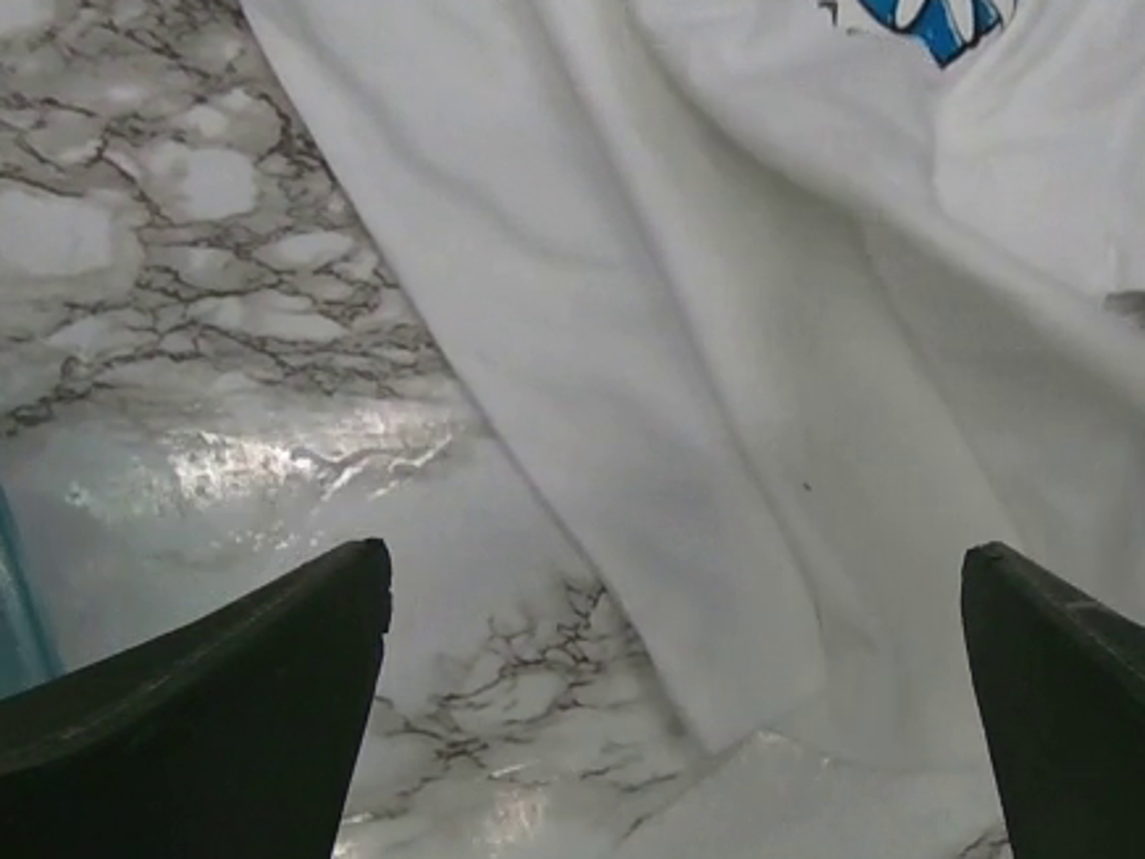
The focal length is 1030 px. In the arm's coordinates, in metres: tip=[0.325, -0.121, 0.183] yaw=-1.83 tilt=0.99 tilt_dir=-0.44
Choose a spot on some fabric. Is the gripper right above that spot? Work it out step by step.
Fabric: pixel (765, 127)
Where the gripper would land: (548, 547)
Gap right in the picture ≈ 0.058 m
Gap up in the picture ≈ 0.124 m
Picture right, in the arm's axes = (cos(yaw), sin(yaw)) = (cos(-1.83), sin(-1.83)) = (-0.256, -0.967)
Picture up, in the arm's axes = (-sin(yaw), cos(yaw)) = (0.967, -0.256)
Move = gap right × picture right + gap up × picture up = 0.058 × (-0.256, -0.967) + 0.124 × (0.967, -0.256) = (0.105, -0.088) m
Goal = tip + move = (0.325, -0.121) + (0.105, -0.088) = (0.430, -0.209) m
Distance to move = √(0.105² + (-0.088)²) = 0.137 m
Lined up (within 0.02 m)? 0.137 ≥ 0.02, so no
